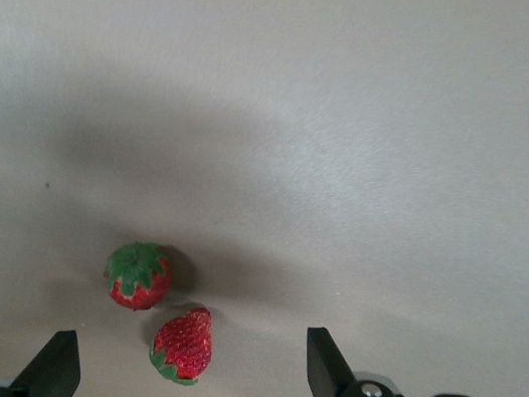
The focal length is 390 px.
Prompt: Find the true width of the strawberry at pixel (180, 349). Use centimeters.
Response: About 2.9 cm

